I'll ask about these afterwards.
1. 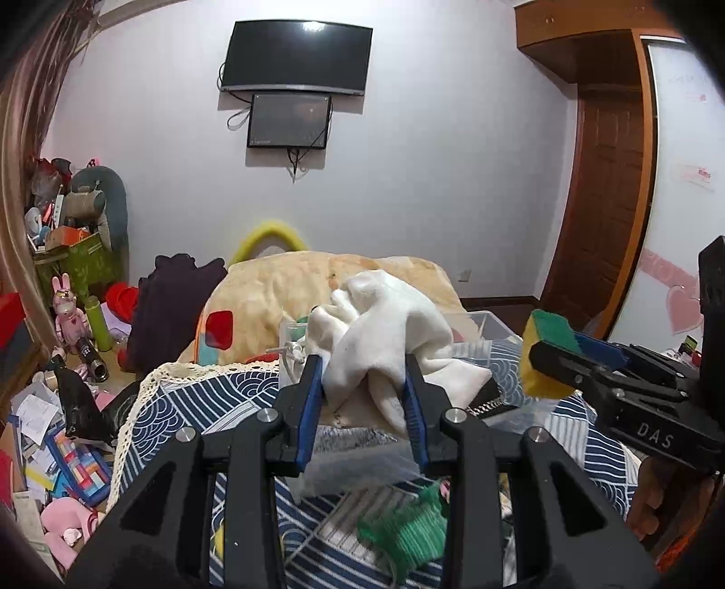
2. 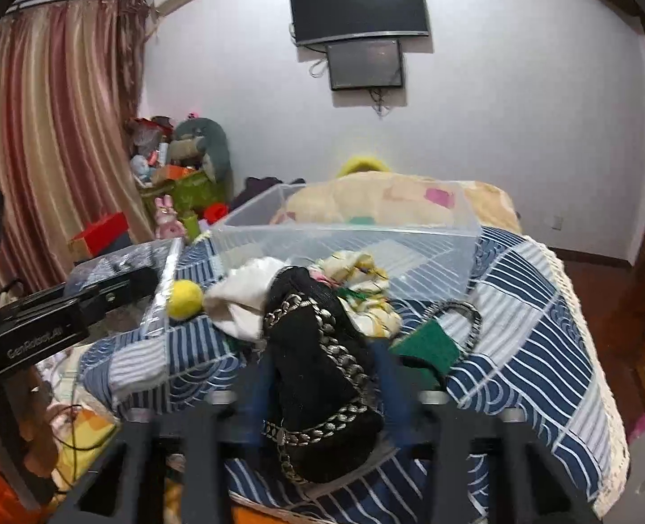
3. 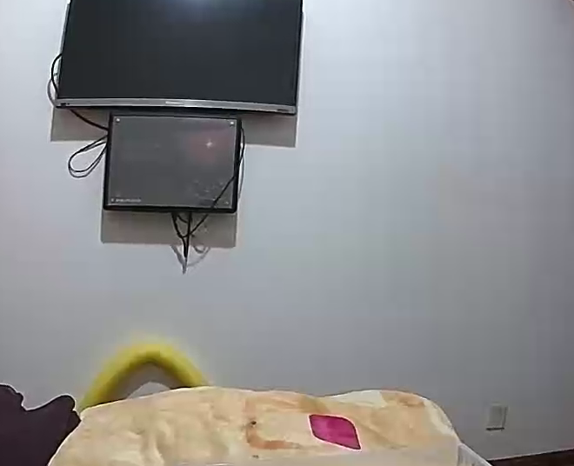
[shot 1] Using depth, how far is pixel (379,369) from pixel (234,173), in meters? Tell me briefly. Close to 1.46m.
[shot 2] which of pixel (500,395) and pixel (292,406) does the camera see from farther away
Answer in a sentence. Pixel (500,395), it's more distant.
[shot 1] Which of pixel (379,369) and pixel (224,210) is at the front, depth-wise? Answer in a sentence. Pixel (379,369) sits closer.
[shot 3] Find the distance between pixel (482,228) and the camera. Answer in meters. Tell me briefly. Approximately 1.83m.
